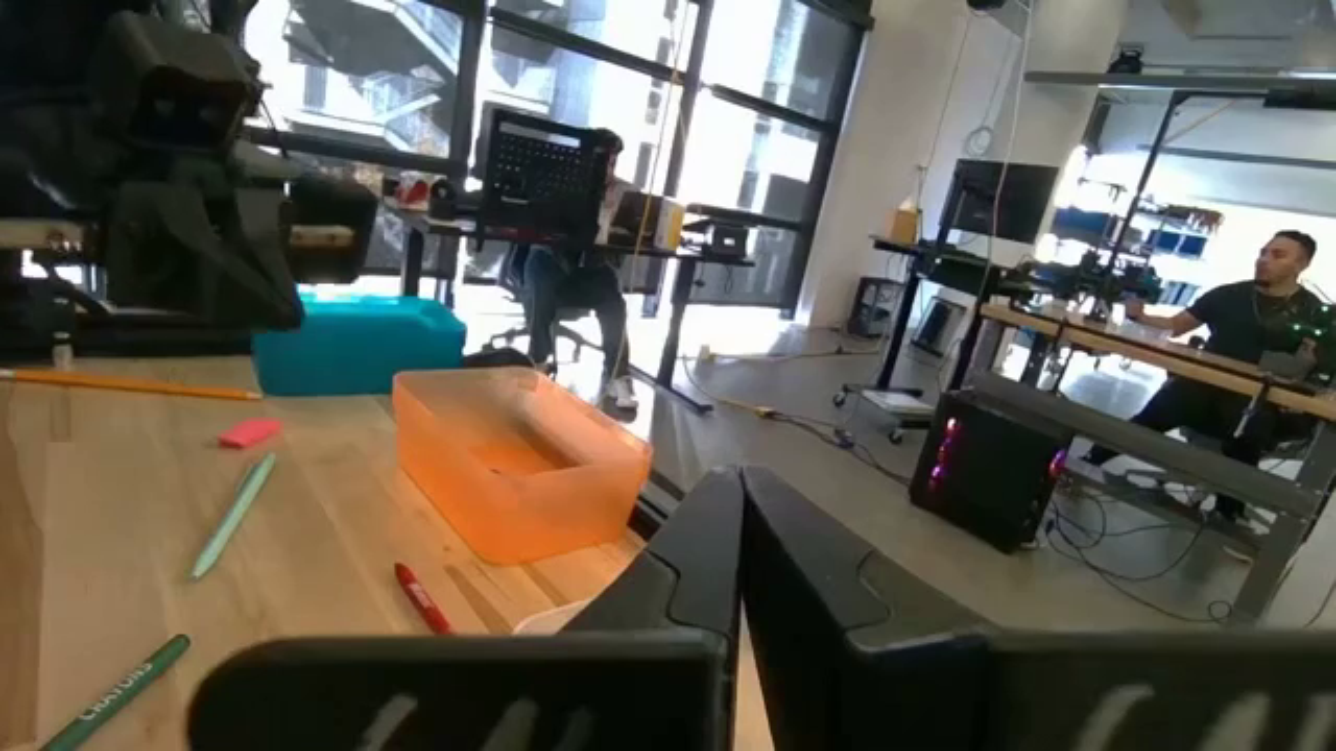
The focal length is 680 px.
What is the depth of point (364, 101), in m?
3.301
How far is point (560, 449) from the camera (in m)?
0.566
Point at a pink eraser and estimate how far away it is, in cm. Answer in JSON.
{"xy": [257, 428], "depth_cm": 52.8}
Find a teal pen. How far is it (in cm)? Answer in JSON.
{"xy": [257, 476], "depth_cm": 45.7}
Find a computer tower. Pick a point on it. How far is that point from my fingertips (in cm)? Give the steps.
Where the fingertips would meet: pixel (747, 491), depth ≈ 10.9 cm
Computer tower: pixel (994, 449), depth ≈ 260.8 cm
Ahead = object depth - fingertip depth = 260.8 - 10.9 = 249.9 cm
Right of the fingertips ≈ 119.8 cm
Down from the fingertips ≈ 26.5 cm
Distance = sqrt(ahead^2 + right^2 + down^2) = sqrt(249.9^2 + 119.8^2 + 26.5^2) = 278.4 cm
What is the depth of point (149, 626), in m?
0.320
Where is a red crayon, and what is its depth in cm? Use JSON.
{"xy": [428, 612], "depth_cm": 36.6}
